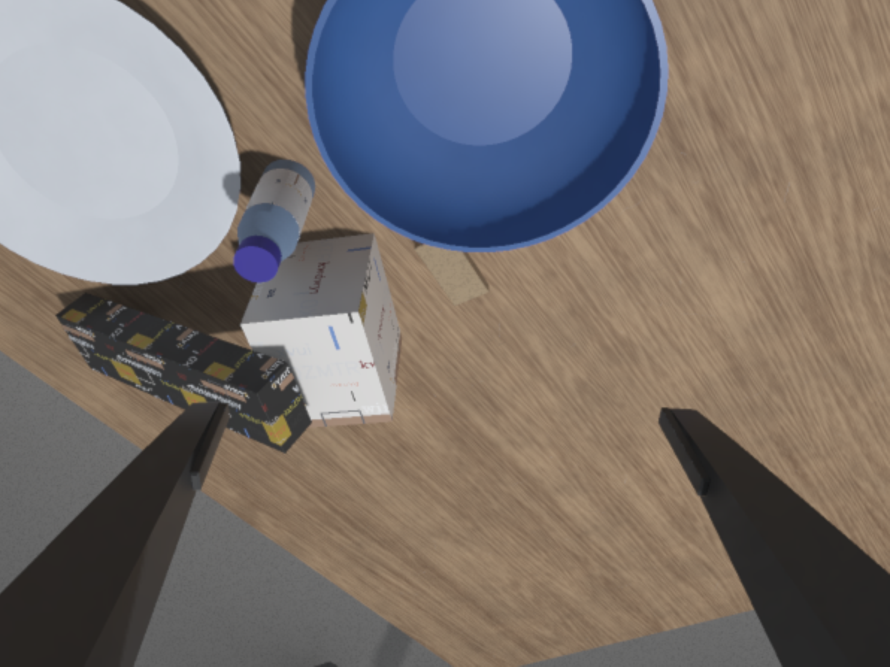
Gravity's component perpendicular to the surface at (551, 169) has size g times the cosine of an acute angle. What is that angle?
46°

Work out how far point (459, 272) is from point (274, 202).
16.9cm

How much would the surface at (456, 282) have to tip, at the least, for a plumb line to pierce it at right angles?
0°

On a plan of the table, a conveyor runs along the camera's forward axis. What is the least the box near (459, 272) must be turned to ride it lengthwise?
32°

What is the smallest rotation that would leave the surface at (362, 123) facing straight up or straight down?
49°

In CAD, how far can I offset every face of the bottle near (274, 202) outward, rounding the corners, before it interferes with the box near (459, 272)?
9.0cm

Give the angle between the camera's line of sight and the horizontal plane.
48°

